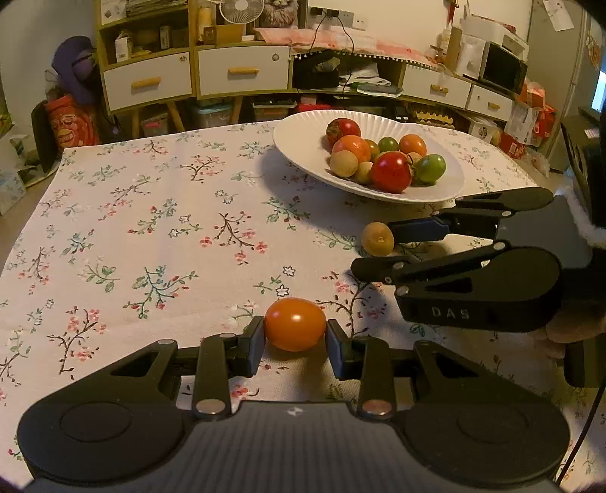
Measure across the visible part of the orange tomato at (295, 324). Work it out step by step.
True size ~ 2.8 cm
Edge pixels: (295, 297), (295, 352)
Apparent size = 352 - 297 = 55 px
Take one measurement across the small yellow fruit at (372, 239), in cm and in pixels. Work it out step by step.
True size ~ 2.6 cm
Edge pixels: (360, 241), (393, 237)
Apparent size = sqrt((393 - 360)**2 + (241 - 237)**2) = 33 px
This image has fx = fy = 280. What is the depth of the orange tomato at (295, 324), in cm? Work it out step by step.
Distance = focal length * true size / apparent size = 280 * 2.8 / 55 = 14.3 cm
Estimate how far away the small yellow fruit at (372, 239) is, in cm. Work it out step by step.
Distance = focal length * true size / apparent size = 280 * 2.6 / 33 = 22.1 cm
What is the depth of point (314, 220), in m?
0.243
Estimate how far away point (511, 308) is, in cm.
8.8
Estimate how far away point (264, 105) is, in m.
1.062
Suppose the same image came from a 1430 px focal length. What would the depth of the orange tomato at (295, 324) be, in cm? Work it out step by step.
Distance = focal length * true size / apparent size = 1430 * 2.8 / 55 = 72.8 cm
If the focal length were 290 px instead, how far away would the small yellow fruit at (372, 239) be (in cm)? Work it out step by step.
Distance = focal length * true size / apparent size = 290 * 2.6 / 33 = 22.8 cm
